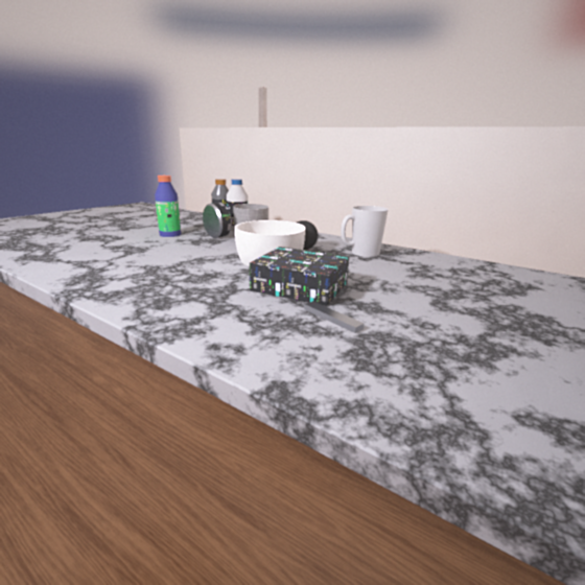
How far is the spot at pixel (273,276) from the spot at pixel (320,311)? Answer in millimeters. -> 103
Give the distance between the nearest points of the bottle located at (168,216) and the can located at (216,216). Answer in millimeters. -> 58
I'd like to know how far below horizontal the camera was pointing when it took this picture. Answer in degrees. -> 22
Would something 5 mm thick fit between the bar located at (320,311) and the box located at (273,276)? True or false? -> True.
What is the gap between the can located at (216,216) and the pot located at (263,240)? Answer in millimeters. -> 120
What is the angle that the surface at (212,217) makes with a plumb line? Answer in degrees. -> 1
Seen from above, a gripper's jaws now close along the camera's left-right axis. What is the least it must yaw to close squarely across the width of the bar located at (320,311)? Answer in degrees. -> 43
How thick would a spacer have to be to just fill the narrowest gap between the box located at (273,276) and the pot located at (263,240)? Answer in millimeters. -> 8
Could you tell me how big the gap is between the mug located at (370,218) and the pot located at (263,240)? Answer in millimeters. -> 88
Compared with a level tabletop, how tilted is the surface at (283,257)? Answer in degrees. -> 0
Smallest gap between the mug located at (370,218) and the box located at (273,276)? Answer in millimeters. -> 165
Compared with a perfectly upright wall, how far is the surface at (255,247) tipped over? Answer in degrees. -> 5
